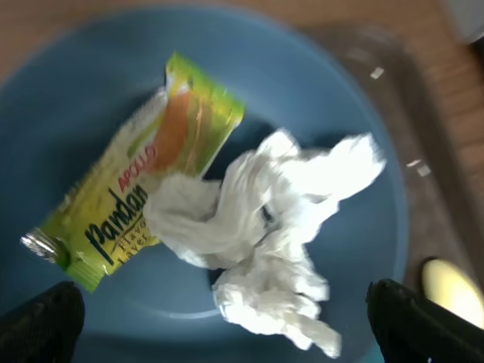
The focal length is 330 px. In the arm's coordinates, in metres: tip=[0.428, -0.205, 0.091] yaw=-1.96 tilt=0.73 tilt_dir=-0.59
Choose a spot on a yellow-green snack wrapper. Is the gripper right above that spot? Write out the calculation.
Yellow-green snack wrapper: at (141, 171)
Where the gripper would land: (192, 282)
Offset right in the picture ≈ -0.032 m
Offset up in the picture ≈ 0.058 m
Picture right, in the arm's axes = (cos(yaw), sin(yaw)) = (cos(-1.96), sin(-1.96)) = (-0.379, -0.925)
Picture up, in the arm's axes = (-sin(yaw), cos(yaw)) = (0.925, -0.379)
Move = offset right * picture right + offset up * picture up = -0.032 * (-0.379, -0.925) + 0.058 * (0.925, -0.379) = (0.066, 0.008) m
New position = tip + move = (0.428, -0.205) + (0.066, 0.008) = (0.494, -0.197) m
Distance to move = sqrt(0.066^2 + 0.008^2) = 0.066 m
Lined up (within 0.02 m)? 0.066 >= 0.02, so no
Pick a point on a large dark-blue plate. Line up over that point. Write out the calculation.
Large dark-blue plate: at (20, 142)
Where the gripper would land: (192, 282)
Offset right in the picture ≈ -0.087 m
Offset up in the picture ≈ 0.065 m
Picture right, in the arm's axes = (cos(yaw), sin(yaw)) = (cos(-1.96), sin(-1.96)) = (-0.379, -0.925)
Picture up, in the arm's axes = (-sin(yaw), cos(yaw)) = (0.925, -0.379)
Move = offset right * picture right + offset up * picture up = -0.087 * (-0.379, -0.925) + 0.065 * (0.925, -0.379) = (0.093, 0.056) m
New position = tip + move = (0.428, -0.205) + (0.093, 0.056) = (0.521, -0.149) m
Distance to move = sqrt(0.093^2 + 0.056^2) = 0.109 m
Lined up before moving (within 0.02 m)? 0.109 >= 0.02, so no
